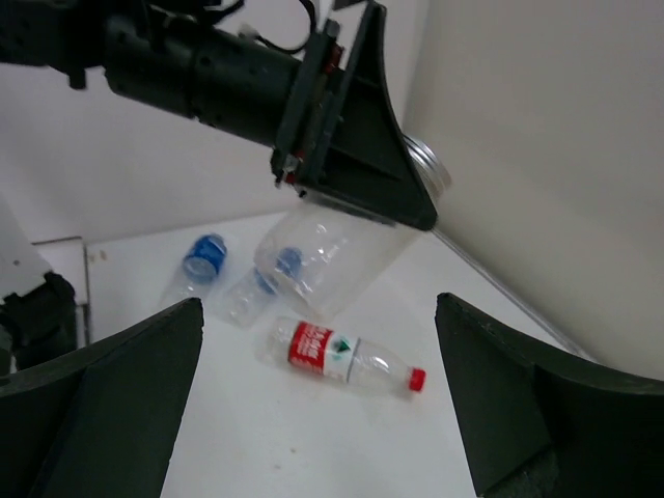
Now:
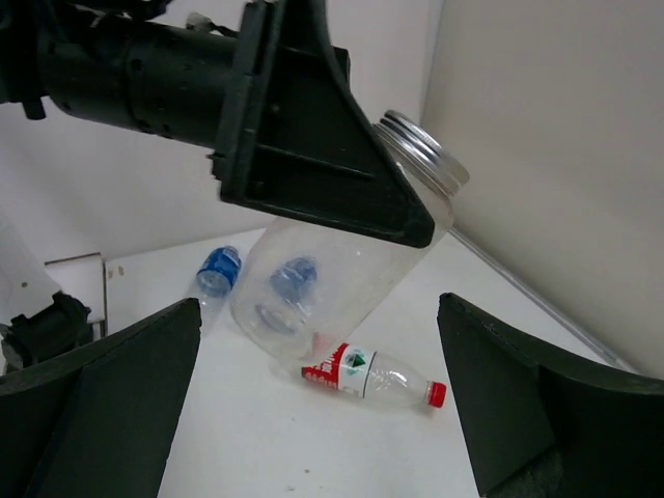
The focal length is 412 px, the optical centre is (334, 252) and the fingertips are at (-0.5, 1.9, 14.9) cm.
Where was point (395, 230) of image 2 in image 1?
[413, 218]
